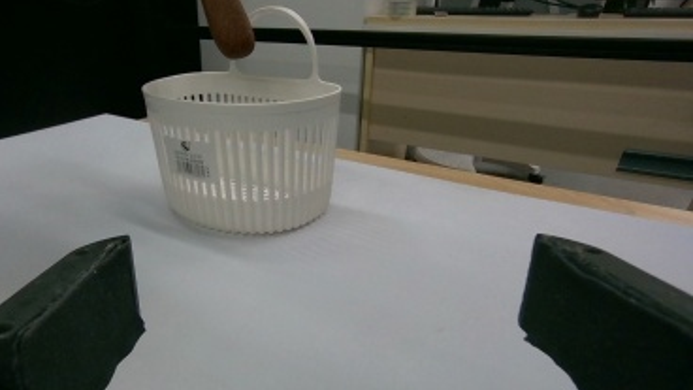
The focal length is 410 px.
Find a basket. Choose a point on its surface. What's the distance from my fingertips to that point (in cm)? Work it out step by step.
Where the fingertips would meet: pixel (325, 247), depth ≈ 11.2 cm
Basket: pixel (245, 127), depth ≈ 26.9 cm
Forward = object depth - fingertip depth = 26.9 - 11.2 = 15.7 cm
Right of the fingertips ≈ -4.0 cm
Down from the fingertips ≈ -7.0 cm
Straight-line distance = sqrt(forward^2 + right^2 + down^2) = sqrt(15.7^2 + (-4.0)^2 + (-7.0)^2) = 17.6 cm
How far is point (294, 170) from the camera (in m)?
0.30
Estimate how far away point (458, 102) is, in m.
1.34
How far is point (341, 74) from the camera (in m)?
1.48
